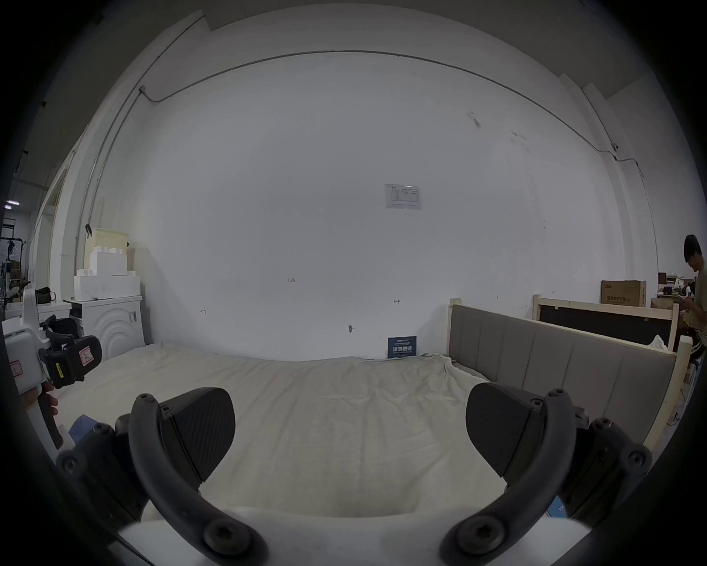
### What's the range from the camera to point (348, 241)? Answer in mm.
I'd estimate 1184 millimeters.

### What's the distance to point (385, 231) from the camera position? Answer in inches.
The depth is 47.0 inches.

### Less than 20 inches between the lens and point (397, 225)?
no

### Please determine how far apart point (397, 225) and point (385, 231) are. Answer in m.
Approximately 0.086 meters.

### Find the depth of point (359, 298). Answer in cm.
It's 119.0 centimeters away.

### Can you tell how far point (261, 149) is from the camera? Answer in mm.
I'd say 1139 millimeters.

